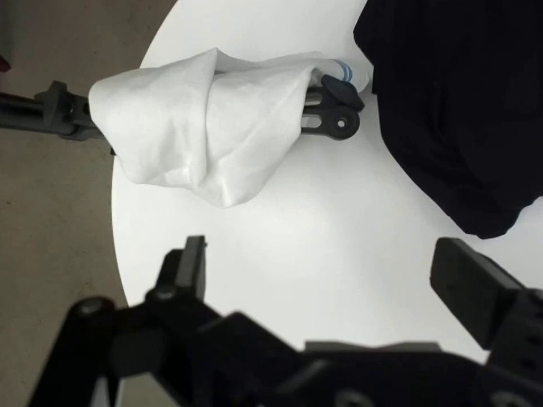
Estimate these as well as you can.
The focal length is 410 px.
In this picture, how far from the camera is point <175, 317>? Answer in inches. 4.1
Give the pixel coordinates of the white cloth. <193, 124>
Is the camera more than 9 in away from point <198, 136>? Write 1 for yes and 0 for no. 1
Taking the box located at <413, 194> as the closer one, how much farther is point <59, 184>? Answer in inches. No box visible.
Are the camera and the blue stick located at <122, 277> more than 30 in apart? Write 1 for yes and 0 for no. No blue stick in this image.
